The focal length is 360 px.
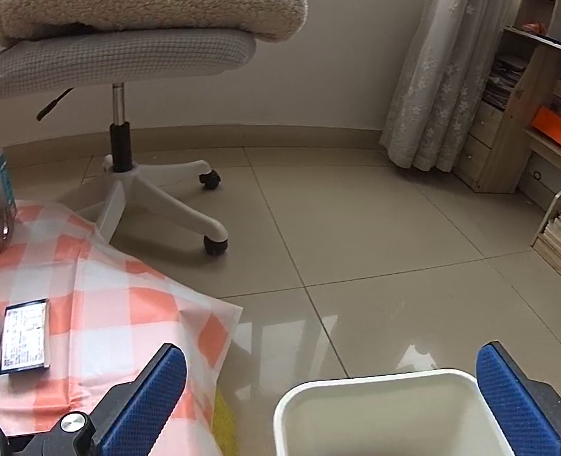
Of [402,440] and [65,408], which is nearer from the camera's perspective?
[65,408]

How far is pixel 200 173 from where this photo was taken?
1.033 meters

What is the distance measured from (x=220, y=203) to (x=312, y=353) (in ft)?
1.799

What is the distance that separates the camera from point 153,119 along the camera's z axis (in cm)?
122.9

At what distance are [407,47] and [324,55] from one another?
0.360m

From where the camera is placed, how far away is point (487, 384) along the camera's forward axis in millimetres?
85

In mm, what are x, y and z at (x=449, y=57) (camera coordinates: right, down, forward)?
(561, -605, 1044)

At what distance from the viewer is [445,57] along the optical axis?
1.040 m

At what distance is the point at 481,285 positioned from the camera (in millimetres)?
858

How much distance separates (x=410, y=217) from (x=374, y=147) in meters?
0.535

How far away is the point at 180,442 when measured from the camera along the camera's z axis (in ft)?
0.826

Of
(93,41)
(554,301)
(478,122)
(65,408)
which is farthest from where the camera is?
(478,122)

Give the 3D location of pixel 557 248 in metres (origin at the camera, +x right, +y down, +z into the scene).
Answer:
(0.930, 0.057, 0.945)

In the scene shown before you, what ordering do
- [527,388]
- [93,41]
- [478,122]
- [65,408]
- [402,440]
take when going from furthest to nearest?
1. [478,122]
2. [93,41]
3. [402,440]
4. [65,408]
5. [527,388]

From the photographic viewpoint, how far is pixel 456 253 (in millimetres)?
963

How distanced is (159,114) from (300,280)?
0.842 meters

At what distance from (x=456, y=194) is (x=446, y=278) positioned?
554 millimetres

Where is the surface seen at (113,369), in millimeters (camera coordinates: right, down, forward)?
(-164, 130, 297)

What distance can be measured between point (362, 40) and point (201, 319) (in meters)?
1.232

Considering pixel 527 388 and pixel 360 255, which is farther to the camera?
pixel 360 255

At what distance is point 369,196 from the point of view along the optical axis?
1.170m

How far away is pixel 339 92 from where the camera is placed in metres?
1.348
